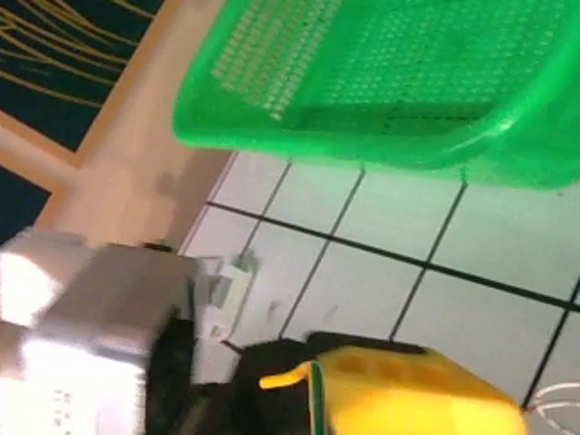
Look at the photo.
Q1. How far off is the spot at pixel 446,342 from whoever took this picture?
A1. 37.4 centimetres

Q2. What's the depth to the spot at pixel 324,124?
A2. 56.7 centimetres

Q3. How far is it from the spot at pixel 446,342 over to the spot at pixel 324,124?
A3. 24.5 centimetres

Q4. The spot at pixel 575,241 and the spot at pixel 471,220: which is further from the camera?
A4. the spot at pixel 471,220

